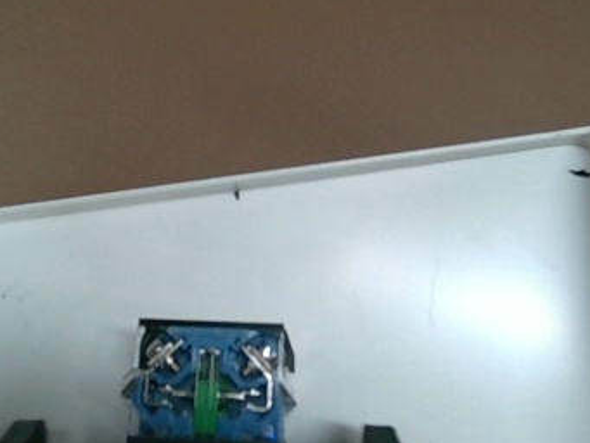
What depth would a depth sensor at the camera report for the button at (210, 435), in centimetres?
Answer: 14.9 cm
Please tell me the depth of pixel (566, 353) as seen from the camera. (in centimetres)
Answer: 17.6 cm
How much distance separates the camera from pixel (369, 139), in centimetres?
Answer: 40.5 cm
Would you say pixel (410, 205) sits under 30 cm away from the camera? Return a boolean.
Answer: true
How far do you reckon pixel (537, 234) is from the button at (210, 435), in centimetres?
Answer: 9.8 cm
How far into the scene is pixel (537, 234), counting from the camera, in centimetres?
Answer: 18.0 cm
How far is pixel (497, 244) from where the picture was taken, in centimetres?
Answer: 17.9 cm
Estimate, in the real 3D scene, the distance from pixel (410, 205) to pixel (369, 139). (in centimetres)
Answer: 23.1 cm
